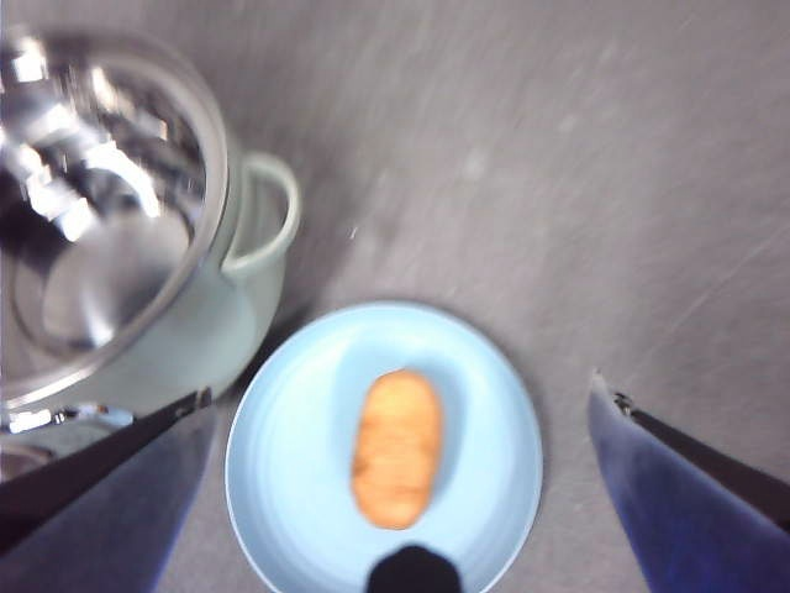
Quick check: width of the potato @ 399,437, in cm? 4.9 cm
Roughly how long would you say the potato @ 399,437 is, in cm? 9.1 cm
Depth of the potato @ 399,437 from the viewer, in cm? 32.4 cm
